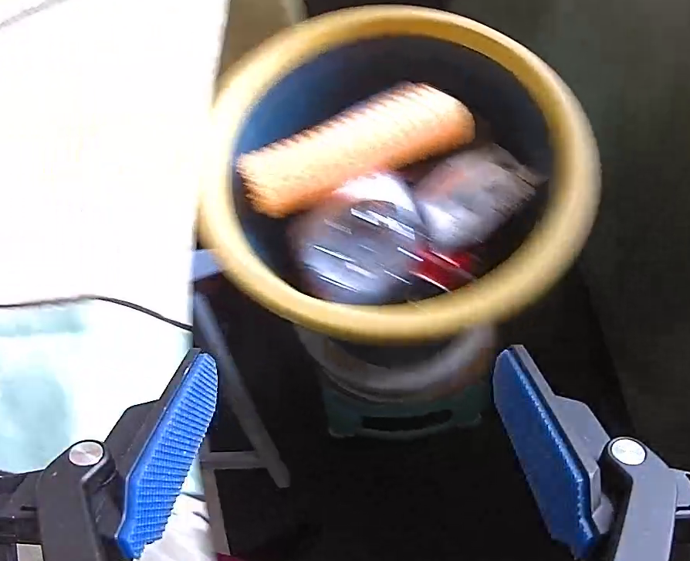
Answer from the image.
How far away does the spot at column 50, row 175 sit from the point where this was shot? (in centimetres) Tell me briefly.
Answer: The spot at column 50, row 175 appears at a camera distance of 21.9 centimetres.
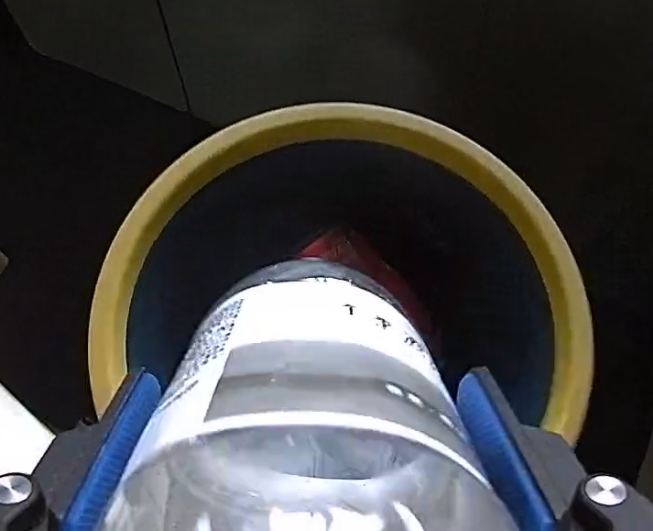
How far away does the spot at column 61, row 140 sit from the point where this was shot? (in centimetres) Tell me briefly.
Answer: The spot at column 61, row 140 appears at a camera distance of 96.7 centimetres.
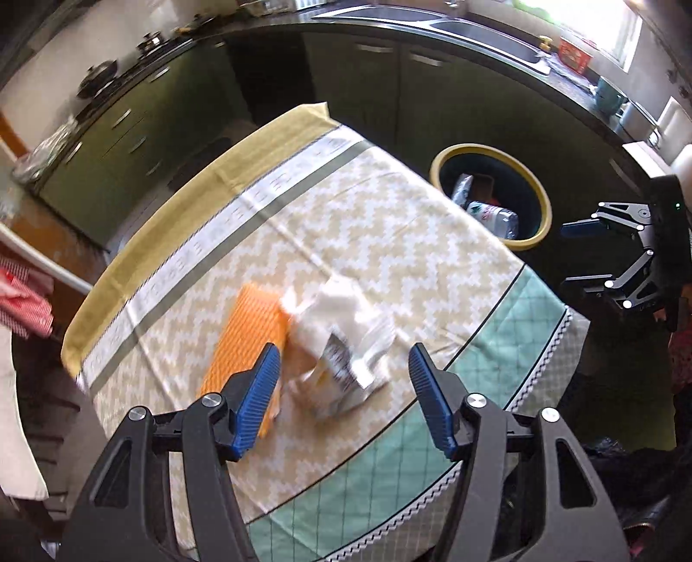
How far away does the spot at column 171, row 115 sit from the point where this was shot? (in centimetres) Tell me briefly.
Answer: The spot at column 171, row 115 appears at a camera distance of 111.8 centimetres.
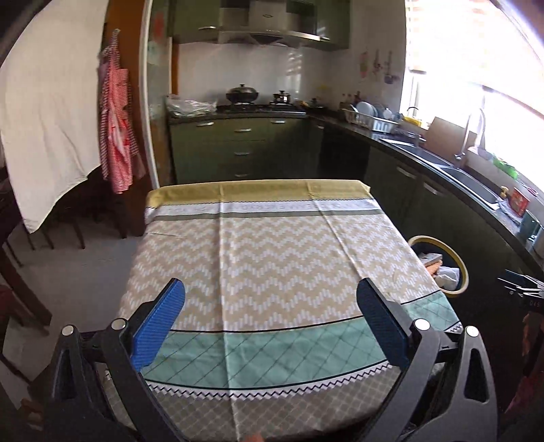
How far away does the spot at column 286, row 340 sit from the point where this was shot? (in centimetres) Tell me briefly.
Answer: The spot at column 286, row 340 appears at a camera distance of 25.1 centimetres.
